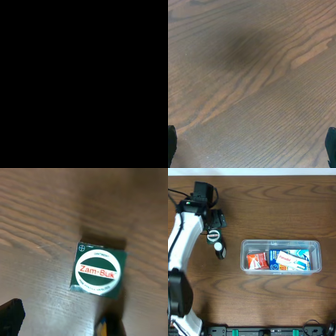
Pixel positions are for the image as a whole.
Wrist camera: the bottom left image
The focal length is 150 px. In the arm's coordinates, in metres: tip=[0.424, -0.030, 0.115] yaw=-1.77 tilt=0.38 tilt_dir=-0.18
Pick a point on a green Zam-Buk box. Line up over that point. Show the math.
Green Zam-Buk box: at (98, 269)
Spot straight below the gripper: (91, 274)
Error right in the picture: about 0.007 m
Error up in the picture: about 0.006 m
Picture right, in the arm's axes = (cos(yaw), sin(yaw)) = (cos(-1.77), sin(-1.77)) = (-0.198, -0.980)
Picture up, in the arm's axes = (-sin(yaw), cos(yaw)) = (0.980, -0.198)
Move = error right * picture right + error up * picture up = 0.007 * (-0.198, -0.980) + 0.006 * (0.980, -0.198) = (0.004, -0.008) m
Goal = tip + move = (0.424, -0.030) + (0.004, -0.008) = (0.428, -0.038) m
Distance to move = sqrt(0.004^2 + (-0.008)^2) = 0.009 m
Already lined up (within 0.02 m)? 0.009 < 0.02, so yes
